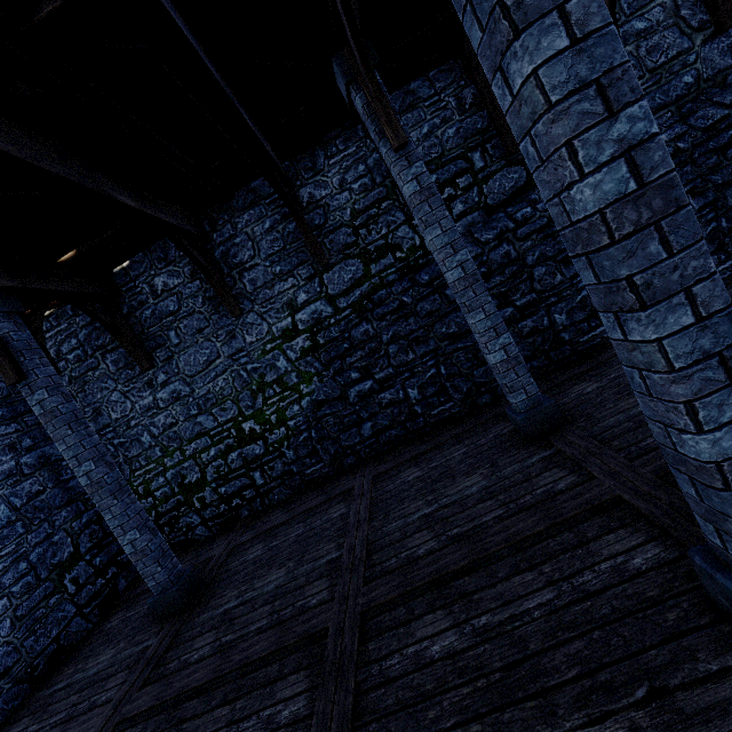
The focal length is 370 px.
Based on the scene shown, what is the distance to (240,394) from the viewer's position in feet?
25.6

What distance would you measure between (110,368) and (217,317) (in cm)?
267

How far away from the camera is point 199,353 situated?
7734mm

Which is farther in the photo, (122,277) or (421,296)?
(122,277)

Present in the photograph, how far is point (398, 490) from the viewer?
221 inches

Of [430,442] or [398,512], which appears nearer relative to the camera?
[398,512]

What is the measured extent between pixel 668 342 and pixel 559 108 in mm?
1071

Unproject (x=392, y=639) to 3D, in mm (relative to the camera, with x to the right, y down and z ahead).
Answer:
(228, 2329, 3111)

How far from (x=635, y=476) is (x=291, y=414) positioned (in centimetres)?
603

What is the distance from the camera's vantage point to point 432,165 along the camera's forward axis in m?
6.98

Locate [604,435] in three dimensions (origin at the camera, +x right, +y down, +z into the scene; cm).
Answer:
(276, 80, 423)

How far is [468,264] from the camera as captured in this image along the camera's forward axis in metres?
4.71

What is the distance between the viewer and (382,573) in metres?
4.00

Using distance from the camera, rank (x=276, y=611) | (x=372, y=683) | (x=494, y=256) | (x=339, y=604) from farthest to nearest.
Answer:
(x=494, y=256) → (x=276, y=611) → (x=339, y=604) → (x=372, y=683)

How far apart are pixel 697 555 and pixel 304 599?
3777mm

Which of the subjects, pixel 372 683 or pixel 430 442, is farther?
pixel 430 442

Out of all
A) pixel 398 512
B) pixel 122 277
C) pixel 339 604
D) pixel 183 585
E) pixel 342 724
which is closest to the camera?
pixel 342 724

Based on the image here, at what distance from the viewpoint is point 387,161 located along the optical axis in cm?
477

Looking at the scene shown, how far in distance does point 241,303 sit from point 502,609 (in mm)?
6722

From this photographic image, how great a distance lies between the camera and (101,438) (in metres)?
8.12

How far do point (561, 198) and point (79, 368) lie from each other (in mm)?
9495

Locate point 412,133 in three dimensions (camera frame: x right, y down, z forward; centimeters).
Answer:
(88, -440, 692)

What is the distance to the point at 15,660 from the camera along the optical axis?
18.7 feet
